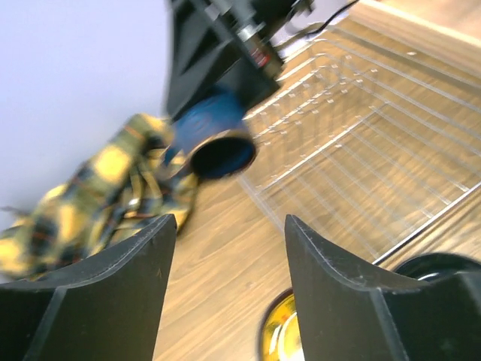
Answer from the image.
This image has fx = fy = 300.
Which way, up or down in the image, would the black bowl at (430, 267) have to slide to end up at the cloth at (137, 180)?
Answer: Up
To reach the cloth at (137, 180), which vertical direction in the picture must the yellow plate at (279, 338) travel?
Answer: Up
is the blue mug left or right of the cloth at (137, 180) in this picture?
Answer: Right
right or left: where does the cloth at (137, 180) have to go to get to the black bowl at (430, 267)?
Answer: Right
